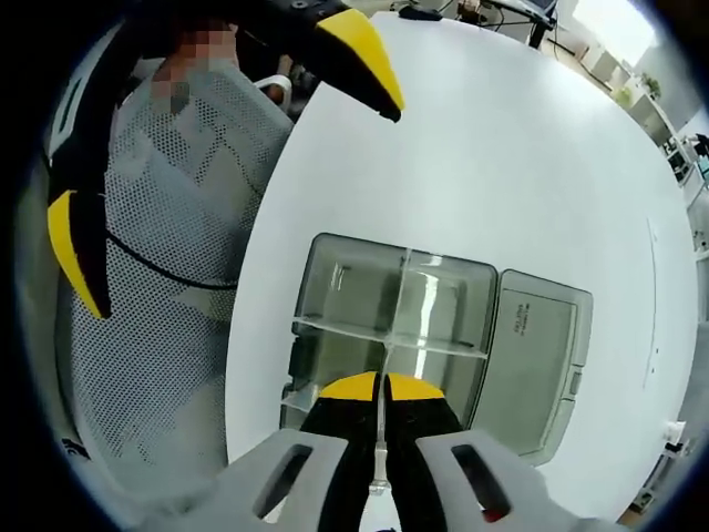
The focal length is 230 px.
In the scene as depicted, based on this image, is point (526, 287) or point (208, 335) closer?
point (526, 287)

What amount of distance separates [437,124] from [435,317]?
195mm

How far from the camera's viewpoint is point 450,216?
0.186 m

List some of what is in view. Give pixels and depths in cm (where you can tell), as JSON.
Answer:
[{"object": "grey mesh chair", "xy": [166, 367]}, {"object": "thin clear divider", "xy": [383, 360]}, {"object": "clear cross wall", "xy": [332, 328]}, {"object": "clear plastic fixture box", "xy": [352, 290]}, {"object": "white round table", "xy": [532, 144], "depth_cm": 20.2}]

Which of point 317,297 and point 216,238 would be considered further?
point 216,238

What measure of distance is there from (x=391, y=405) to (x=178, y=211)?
0.216m

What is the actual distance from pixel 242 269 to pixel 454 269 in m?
0.174

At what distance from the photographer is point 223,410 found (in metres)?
0.184

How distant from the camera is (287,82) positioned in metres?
0.530

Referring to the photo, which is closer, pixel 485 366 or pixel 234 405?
pixel 485 366

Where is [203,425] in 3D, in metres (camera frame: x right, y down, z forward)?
(-0.183, 0.167, 0.159)

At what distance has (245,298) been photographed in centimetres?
18.0

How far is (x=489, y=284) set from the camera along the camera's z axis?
13.8 centimetres

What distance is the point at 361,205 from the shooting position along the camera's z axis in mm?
191

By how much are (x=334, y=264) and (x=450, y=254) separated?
93 millimetres

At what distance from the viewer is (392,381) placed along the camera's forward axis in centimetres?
9.6

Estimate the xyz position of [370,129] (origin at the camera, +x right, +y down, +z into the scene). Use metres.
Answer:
(-0.002, -0.144, 0.208)

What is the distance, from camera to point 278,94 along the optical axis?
0.539 m
